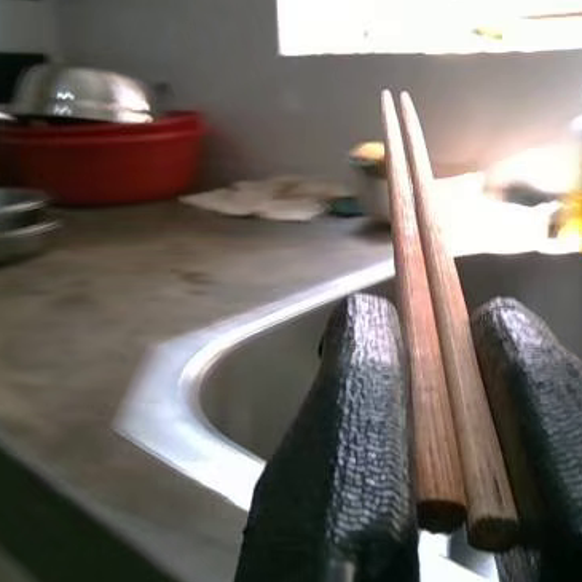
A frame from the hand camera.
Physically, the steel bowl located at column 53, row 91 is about 17.6 cm in length.
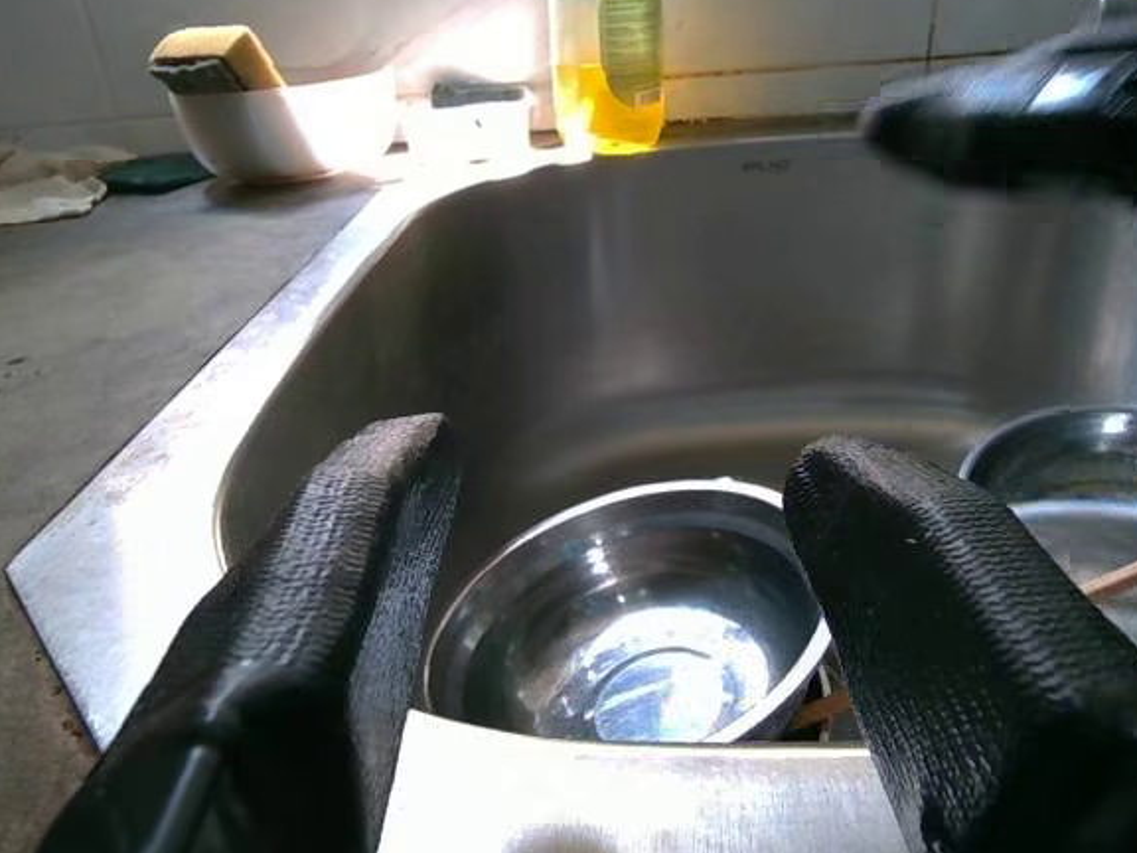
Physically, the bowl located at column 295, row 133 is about 12.1 cm in length.
